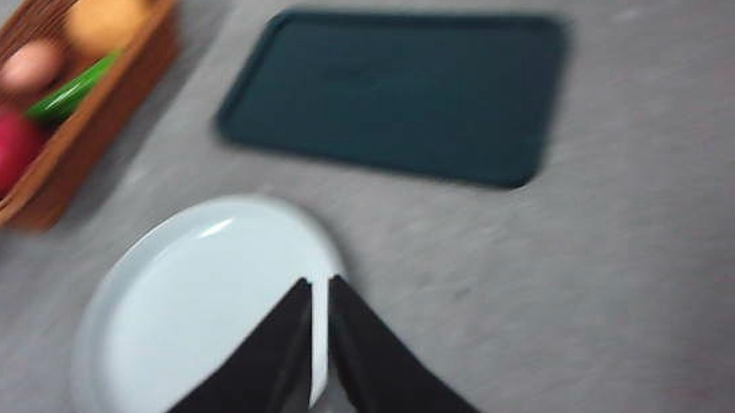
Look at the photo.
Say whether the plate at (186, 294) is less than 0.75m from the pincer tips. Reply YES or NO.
YES.
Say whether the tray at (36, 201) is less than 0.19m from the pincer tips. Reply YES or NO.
NO.
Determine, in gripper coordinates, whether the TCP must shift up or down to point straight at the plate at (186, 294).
Down.
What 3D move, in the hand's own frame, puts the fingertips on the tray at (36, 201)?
Left by 0.222m, down by 0.138m, forward by 0.329m.
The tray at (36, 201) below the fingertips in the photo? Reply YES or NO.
NO.
